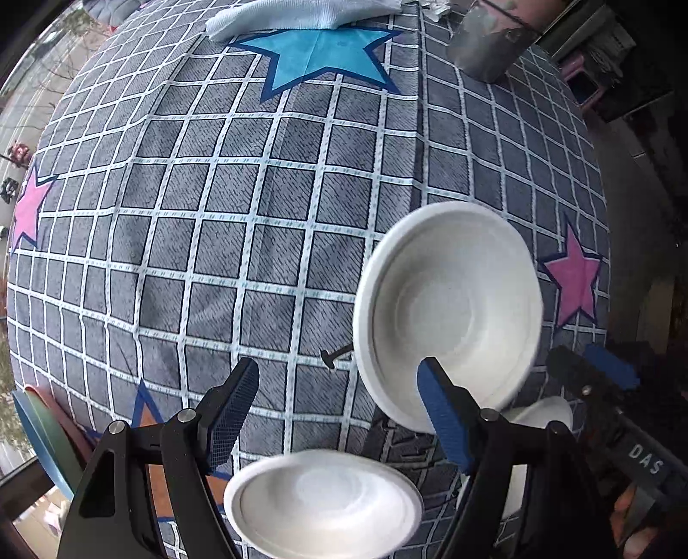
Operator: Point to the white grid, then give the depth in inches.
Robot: (257, 206), 6.0 inches
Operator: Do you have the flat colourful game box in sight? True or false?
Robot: False
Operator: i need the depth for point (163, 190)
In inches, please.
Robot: Approximately 5.7 inches
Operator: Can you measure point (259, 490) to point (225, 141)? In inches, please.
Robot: Approximately 9.4 inches
